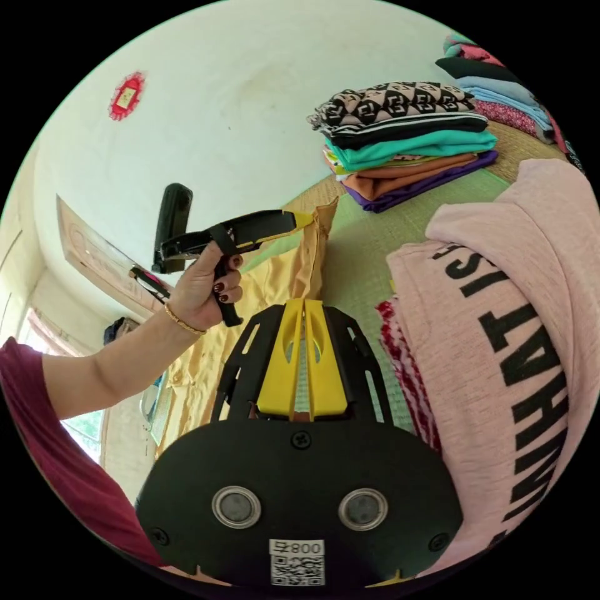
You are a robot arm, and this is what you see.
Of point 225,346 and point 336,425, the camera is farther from point 225,346.
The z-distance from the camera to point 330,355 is 0.08 m.
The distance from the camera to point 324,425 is 0.05 m.
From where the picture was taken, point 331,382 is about 0.07 m away.
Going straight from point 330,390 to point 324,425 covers 0.02 m.
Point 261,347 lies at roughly 0.08 m from the camera.
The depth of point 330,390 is 0.06 m.
